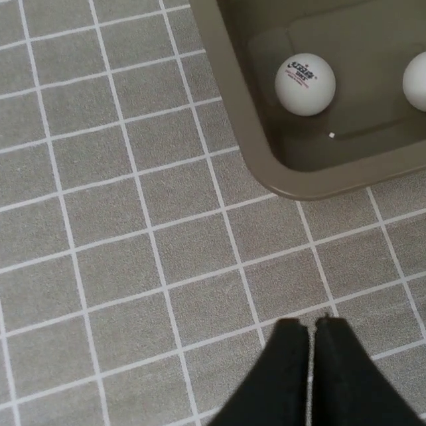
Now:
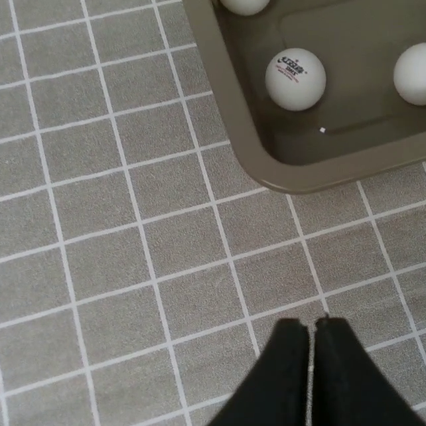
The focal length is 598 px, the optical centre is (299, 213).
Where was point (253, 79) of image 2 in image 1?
[262, 84]
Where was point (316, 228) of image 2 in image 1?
[326, 234]
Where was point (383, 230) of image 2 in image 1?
[393, 236]
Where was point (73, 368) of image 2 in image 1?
[85, 375]
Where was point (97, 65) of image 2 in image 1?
[107, 72]
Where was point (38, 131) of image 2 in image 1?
[49, 138]
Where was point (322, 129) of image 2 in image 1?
[332, 134]
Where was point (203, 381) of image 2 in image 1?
[213, 388]
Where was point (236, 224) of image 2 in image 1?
[246, 230]
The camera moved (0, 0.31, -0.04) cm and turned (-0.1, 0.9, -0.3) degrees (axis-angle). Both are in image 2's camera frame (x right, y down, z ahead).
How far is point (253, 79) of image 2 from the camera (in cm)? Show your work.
In image 1: (262, 84)
Lens distortion: small
With the camera's turn undone = (262, 84) rotated by (0.1, -0.9, 0.3) degrees = (253, 83)
Shift in y = 83 − 79 = 4 px, too small to triangulate
Estimated depth ≈ 41.8 cm
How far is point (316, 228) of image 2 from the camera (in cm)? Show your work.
In image 1: (326, 234)
Lens distortion: small
With the camera's turn undone = (326, 234) rotated by (0.1, -0.9, 0.3) degrees = (316, 233)
Shift in y = 233 − 228 = 5 px, too small to triangulate
Estimated depth ≈ 38.5 cm
